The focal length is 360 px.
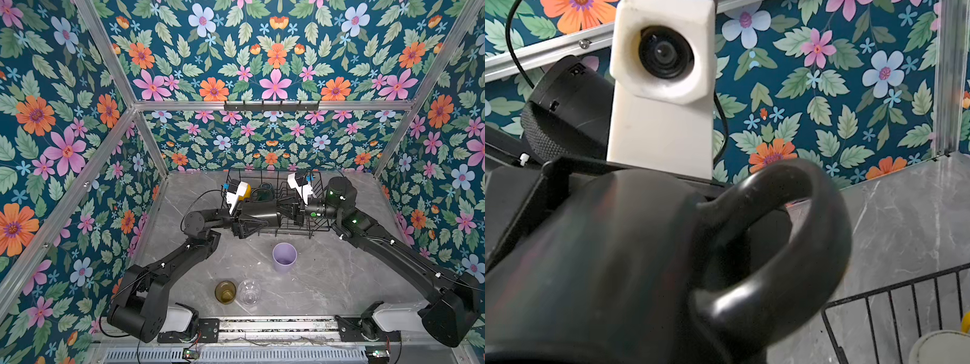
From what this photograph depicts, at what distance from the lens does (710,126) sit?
0.175 meters

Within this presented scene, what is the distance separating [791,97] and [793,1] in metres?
0.165

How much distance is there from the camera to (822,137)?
754 mm

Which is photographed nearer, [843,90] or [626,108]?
[626,108]

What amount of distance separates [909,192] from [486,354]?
73.2 cm

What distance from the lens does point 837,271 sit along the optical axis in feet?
0.247

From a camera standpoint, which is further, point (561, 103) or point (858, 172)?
point (858, 172)

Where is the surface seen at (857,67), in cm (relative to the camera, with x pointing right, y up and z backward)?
(25.8, 21.2, -69.5)

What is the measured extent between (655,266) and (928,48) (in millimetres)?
790

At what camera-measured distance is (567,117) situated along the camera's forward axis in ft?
0.744

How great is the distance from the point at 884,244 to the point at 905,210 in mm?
89

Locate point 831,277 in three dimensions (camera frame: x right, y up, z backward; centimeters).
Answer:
(2.2, -1.8, -7.4)

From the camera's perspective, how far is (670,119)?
0.557ft

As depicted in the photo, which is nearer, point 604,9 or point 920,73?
point 604,9

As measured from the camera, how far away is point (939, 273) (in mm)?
381

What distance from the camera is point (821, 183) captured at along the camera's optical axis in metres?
0.088

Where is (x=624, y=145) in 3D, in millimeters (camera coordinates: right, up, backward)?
(-50, 17, -175)

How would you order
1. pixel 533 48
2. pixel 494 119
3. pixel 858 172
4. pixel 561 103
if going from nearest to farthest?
pixel 561 103, pixel 533 48, pixel 494 119, pixel 858 172

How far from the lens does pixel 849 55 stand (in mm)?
681

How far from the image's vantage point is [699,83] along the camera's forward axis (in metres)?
0.143

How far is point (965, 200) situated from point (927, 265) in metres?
0.166

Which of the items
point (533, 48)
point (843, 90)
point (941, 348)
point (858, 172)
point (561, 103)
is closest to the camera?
point (561, 103)

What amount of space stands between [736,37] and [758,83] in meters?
0.092
